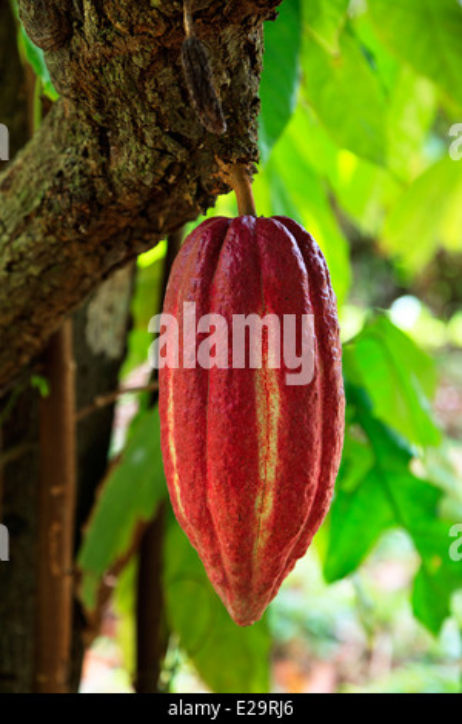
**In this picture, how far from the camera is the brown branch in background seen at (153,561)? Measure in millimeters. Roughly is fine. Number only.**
933

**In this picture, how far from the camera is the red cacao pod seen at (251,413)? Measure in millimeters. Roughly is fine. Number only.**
503

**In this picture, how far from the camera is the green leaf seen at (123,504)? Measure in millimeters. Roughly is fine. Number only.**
838

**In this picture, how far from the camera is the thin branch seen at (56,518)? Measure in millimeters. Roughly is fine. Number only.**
804

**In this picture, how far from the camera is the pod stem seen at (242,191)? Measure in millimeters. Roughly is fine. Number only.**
537

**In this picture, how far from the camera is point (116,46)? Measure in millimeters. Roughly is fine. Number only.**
530

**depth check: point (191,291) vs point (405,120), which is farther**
point (405,120)

